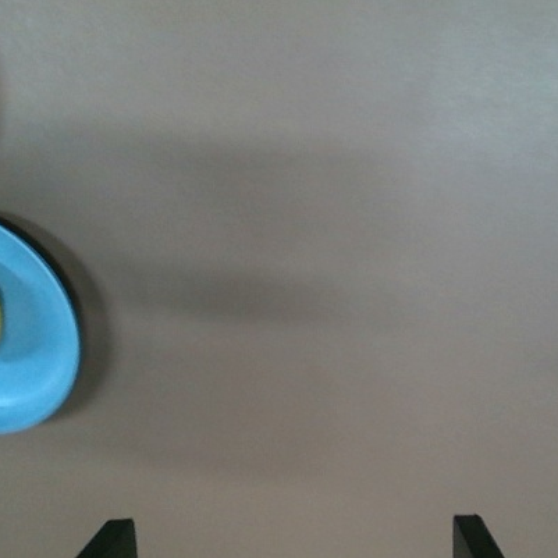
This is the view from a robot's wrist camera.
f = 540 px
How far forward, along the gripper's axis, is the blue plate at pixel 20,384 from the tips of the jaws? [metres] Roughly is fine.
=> 0.31 metres
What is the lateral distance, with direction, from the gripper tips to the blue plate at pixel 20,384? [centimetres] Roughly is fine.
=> Left 26 centimetres
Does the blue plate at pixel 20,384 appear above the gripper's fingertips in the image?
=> Yes
